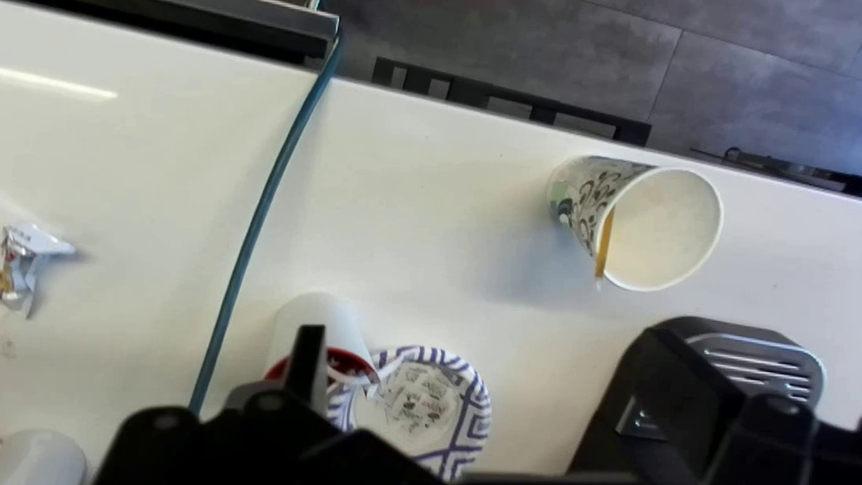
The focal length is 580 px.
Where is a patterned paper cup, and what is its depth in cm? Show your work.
Position in the image: (663, 200)
Endpoints: (623, 287), (641, 163)
Span in the image = √((641 − 623)² + (287 − 163)²) = 125 px
Real span ≈ 8.2 cm
Distance from the camera = focal length × real span ÷ span in the image = 580 × 8.2 ÷ 125 = 38.0 cm
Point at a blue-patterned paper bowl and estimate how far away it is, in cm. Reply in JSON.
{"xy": [427, 412], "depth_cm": 53.4}
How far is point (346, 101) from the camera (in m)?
0.434
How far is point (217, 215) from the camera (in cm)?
45.3
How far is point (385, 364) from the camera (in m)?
0.480
